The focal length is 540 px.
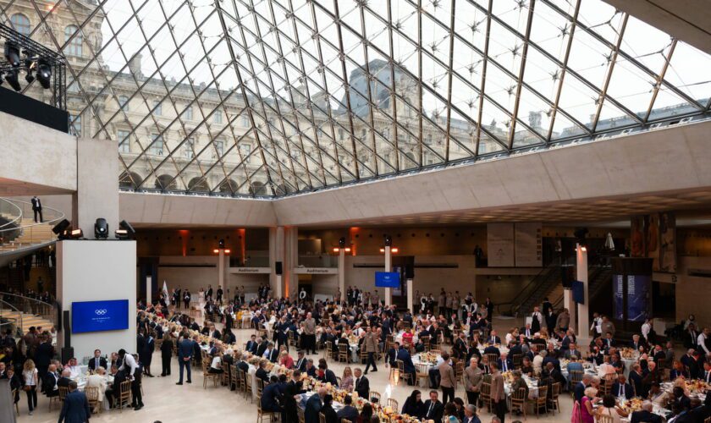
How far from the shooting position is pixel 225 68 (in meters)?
30.6

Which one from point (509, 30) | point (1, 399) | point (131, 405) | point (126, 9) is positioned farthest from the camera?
point (126, 9)

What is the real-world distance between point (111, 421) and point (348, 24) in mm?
16938

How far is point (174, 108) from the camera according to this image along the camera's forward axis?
1196 inches

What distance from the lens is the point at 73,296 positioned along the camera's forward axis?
15.8m

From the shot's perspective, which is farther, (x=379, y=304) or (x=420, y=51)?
(x=379, y=304)

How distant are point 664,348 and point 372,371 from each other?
36.6ft

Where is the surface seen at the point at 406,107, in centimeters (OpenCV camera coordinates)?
(211, -427, 2242)

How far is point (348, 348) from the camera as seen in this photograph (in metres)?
17.6

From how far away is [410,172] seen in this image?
2412cm

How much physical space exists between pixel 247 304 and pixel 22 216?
1239 centimetres

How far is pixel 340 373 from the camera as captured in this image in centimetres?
1672

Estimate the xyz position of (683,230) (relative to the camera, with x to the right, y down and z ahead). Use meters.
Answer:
(20.67, 1.20, 34.28)

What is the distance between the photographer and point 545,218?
27859 millimetres

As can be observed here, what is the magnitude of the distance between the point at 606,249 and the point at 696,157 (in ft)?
74.5

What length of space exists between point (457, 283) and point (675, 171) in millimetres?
21316

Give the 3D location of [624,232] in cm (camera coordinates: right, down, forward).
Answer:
(2098, 162, 4247)

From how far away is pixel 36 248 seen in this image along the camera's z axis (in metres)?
18.7

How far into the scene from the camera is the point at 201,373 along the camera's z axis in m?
16.7

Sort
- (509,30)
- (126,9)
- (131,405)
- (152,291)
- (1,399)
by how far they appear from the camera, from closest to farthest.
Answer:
(1,399), (131,405), (509,30), (126,9), (152,291)

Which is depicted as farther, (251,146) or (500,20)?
(251,146)

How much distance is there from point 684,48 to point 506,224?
668 inches

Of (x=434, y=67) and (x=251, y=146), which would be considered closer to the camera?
(x=434, y=67)
